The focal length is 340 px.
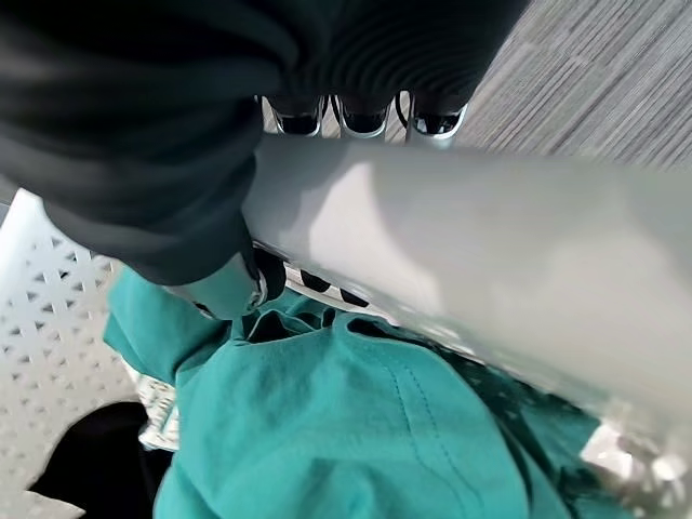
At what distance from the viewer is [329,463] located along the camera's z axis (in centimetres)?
10.3

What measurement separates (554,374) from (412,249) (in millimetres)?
37

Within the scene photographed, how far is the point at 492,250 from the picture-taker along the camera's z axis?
0.07m

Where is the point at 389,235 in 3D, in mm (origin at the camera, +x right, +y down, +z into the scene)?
(13, -9, 74)

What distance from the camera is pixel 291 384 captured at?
0.12 meters

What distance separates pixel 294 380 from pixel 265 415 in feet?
0.05

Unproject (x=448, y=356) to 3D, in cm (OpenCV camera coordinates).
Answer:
(3.8, 2.6, 10.8)

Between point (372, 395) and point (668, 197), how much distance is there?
85 mm

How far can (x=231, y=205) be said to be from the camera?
0.07 meters

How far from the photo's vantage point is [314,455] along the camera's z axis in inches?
4.18

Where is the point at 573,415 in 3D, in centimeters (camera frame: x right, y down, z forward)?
(7.0, 4.0, 9.7)

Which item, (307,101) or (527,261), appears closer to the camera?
(527,261)

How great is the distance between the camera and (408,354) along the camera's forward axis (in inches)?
4.23

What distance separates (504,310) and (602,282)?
0.02 metres

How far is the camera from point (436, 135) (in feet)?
0.36

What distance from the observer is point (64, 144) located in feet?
0.15

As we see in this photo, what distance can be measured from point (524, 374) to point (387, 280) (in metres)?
0.04

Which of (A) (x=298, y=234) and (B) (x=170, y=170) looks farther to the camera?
(A) (x=298, y=234)

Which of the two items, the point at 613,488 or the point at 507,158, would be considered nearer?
the point at 507,158

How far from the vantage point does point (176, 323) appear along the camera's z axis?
152 mm

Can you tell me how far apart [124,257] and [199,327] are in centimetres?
9.4
